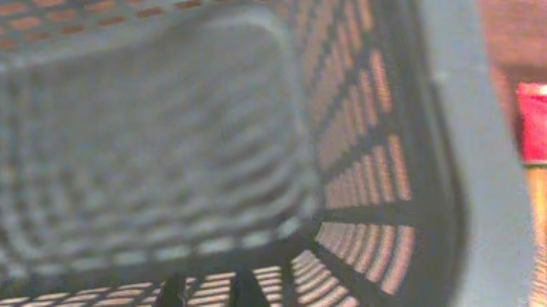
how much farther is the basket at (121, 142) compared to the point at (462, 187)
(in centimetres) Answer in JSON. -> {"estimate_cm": 26.7}
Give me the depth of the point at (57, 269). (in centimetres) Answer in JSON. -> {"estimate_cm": 39.2}
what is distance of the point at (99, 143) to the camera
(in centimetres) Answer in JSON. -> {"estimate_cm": 40.7}
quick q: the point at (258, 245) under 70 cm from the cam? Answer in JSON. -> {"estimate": true}
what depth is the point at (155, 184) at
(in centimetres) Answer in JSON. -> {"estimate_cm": 39.9}
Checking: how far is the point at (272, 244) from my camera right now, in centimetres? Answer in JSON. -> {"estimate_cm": 38.7}
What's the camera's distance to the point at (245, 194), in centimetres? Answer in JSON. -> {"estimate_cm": 39.4}
